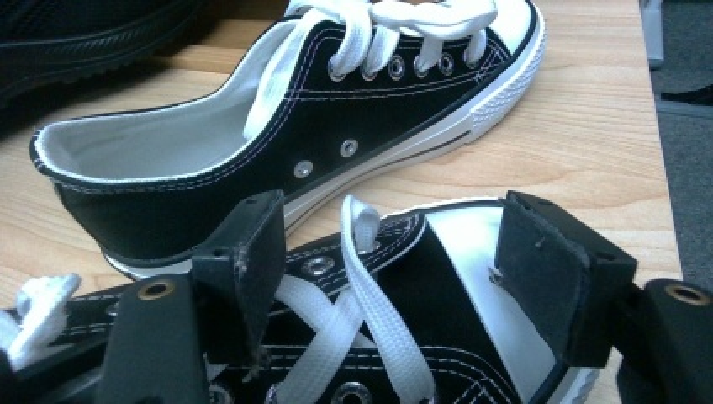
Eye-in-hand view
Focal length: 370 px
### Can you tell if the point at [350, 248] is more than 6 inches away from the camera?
Nope.

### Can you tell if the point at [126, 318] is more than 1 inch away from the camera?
Yep.

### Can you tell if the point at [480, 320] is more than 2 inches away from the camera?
Yep.

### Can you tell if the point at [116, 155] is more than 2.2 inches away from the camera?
Yep.

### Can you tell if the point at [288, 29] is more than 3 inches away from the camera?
Yep.

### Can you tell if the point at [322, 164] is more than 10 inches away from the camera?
Nope.

